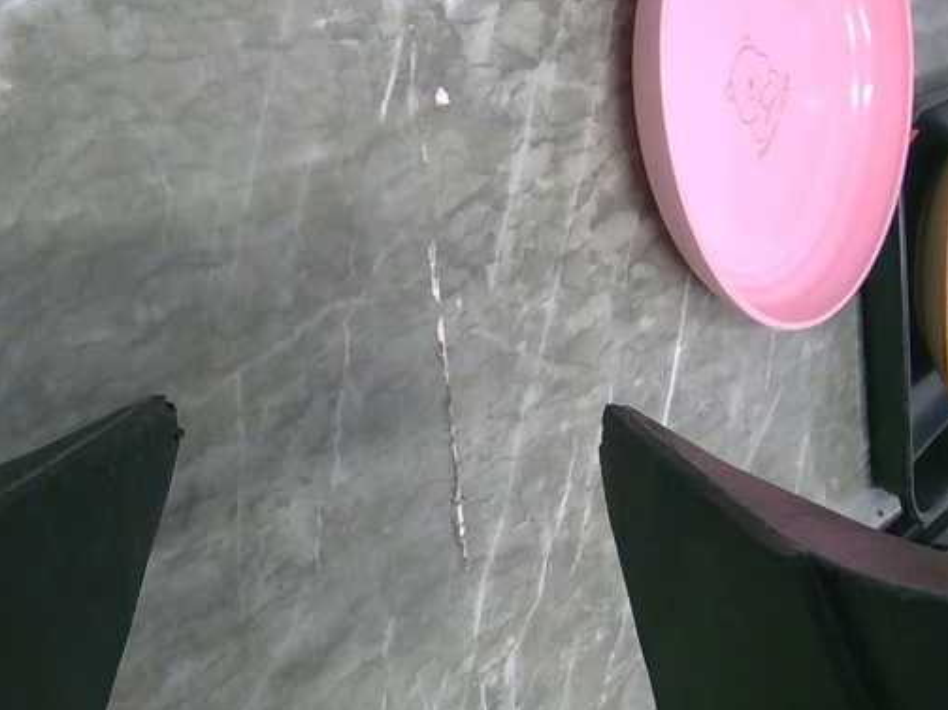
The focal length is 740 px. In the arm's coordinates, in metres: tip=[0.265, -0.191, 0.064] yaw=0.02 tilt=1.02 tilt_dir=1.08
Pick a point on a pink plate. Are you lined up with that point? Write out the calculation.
Pink plate: at (777, 81)
Spot straight below the gripper: (267, 391)
Gap right in the image ≈ 0.234 m
Gap up in the image ≈ 0.120 m
Image right, in the arm's axes = (cos(yaw), sin(yaw)) = (cos(0.02), sin(0.02)) = (1.000, 0.020)
Image up, in the arm's axes = (-sin(yaw), cos(yaw)) = (-0.020, 1.000)
Move = gap right × image right + gap up × image up = 0.234 × (1.000, 0.020) + 0.120 × (-0.020, 1.000) = (0.232, 0.125) m
New position = tip + move = (0.265, -0.191) + (0.232, 0.125) = (0.497, -0.066) m
Length of the move = √(0.232² + 0.125²) = 0.264 m
Lined up (within 0.02 m)? 0.264 ≥ 0.02, so no
